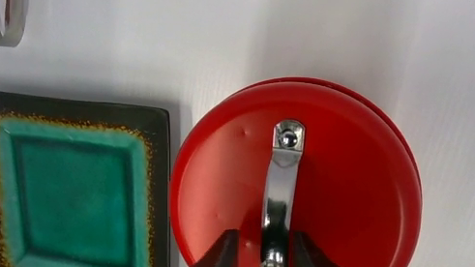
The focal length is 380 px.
What depth does the camera see the red lid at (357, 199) at? (Unit: inches)
I'd estimate 5.6 in.
To get my fingers lined up with the red lid, which way and how far do I move sideways? (Unit: inches)
Approximately 1.4 in to the right.
Left or right: which way must the jaws travel to line up with the dark plate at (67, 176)?
Going by the photo, left.
